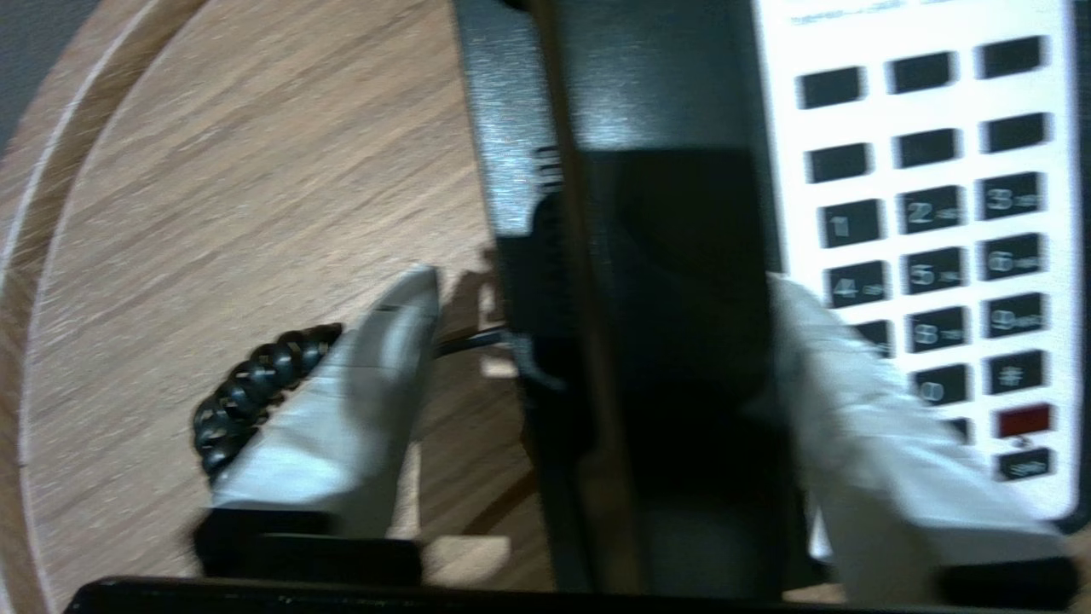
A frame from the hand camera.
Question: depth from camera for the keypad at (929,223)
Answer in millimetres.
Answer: 140 millimetres, roughly.

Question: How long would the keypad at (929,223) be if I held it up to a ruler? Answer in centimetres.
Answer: Approximately 1.5 centimetres.

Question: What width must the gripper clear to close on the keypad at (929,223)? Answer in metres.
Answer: Around 0.010 metres across.

